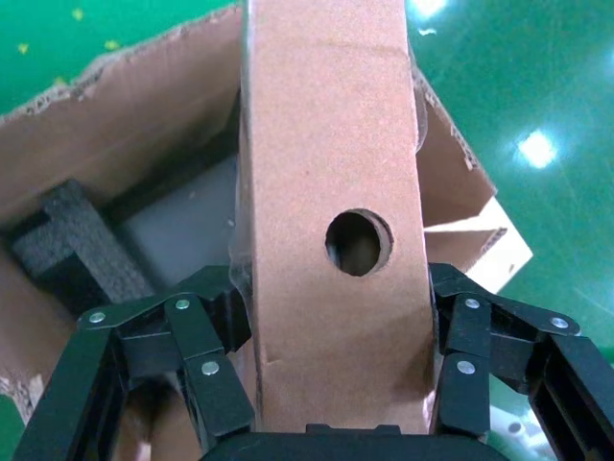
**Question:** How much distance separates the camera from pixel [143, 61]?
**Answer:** approx. 32.4 cm

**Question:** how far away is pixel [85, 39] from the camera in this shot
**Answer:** approx. 50.8 cm

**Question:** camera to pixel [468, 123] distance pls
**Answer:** approx. 64.7 cm

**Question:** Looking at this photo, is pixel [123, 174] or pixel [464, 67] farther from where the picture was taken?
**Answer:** pixel [464, 67]

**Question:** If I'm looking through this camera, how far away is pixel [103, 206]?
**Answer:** approx. 51.3 cm

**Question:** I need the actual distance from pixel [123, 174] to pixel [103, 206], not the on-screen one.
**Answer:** approx. 6.2 cm

